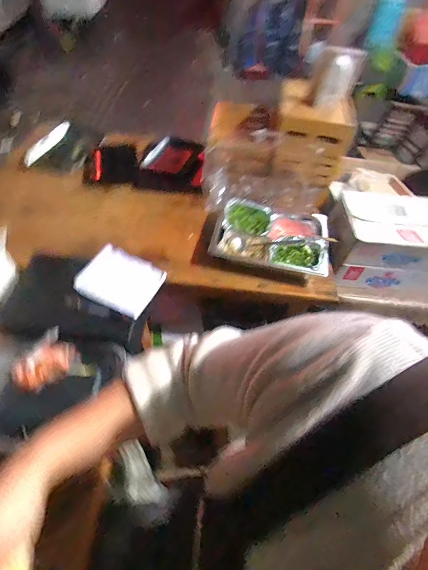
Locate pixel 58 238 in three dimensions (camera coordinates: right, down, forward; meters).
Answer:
(-0.478, -0.144, 0.947)

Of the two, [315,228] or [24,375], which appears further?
[315,228]

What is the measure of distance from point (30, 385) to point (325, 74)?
1.062 m

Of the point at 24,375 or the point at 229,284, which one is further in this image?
the point at 229,284

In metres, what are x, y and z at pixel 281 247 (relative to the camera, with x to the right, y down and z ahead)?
(0.195, -0.109, 0.892)

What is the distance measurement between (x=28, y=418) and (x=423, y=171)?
149.4 centimetres

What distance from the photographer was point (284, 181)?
964mm

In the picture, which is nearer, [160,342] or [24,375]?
[24,375]

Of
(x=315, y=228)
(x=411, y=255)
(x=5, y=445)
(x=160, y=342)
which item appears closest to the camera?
(x=5, y=445)

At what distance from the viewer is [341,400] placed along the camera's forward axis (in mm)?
187

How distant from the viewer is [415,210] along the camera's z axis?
2.885 feet

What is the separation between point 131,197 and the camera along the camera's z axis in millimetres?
1032

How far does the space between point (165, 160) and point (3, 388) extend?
0.856m

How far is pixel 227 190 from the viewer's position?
1.044 m

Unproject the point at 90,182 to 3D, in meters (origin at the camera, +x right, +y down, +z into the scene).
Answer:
(-0.429, -0.356, 1.069)

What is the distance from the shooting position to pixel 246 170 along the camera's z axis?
3.263ft

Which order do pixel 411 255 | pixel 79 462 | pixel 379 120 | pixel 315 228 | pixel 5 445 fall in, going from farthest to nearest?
pixel 379 120
pixel 315 228
pixel 411 255
pixel 5 445
pixel 79 462

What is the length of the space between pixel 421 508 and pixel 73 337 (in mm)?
665

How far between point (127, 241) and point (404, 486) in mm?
876

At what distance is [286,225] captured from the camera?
95.5 centimetres

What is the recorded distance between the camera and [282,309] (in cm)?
90.8

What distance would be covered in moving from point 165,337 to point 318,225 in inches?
25.52

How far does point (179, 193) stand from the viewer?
104.3 centimetres
